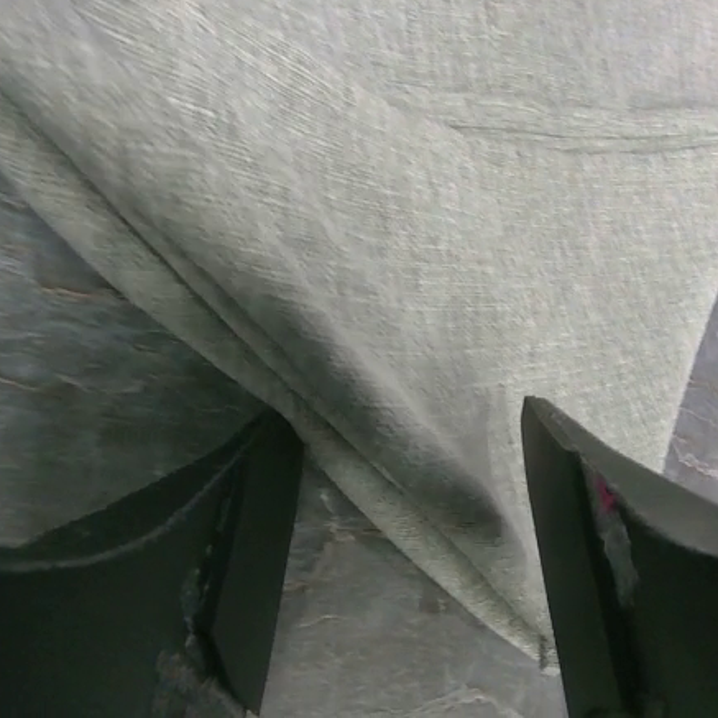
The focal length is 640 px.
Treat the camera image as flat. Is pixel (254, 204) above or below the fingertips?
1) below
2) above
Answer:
2
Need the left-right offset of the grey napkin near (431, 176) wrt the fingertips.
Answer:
right 0.6 centimetres
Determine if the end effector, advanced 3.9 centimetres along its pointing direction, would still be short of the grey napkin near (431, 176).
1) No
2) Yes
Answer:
2
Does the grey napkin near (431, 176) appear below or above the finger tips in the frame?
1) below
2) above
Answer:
2
